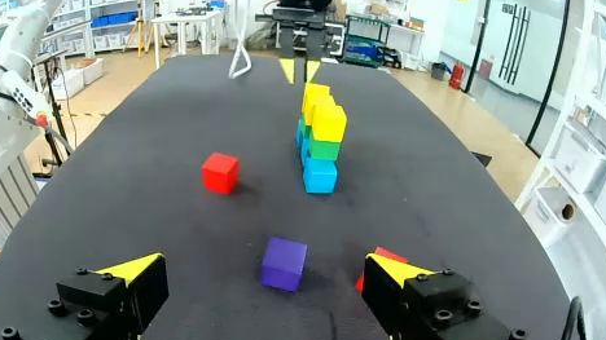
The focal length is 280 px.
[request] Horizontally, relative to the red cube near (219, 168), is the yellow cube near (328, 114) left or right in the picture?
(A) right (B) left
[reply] (A) right
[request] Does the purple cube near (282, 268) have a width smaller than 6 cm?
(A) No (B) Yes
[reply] (B) Yes
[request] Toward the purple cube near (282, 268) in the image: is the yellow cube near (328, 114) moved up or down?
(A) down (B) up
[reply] (A) down
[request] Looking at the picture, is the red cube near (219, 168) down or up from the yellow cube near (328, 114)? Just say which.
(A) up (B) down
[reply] (B) down
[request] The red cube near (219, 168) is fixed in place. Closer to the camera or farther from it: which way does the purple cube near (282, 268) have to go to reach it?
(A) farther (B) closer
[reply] (A) farther
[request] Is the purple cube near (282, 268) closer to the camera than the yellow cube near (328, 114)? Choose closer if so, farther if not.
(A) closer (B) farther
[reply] (A) closer
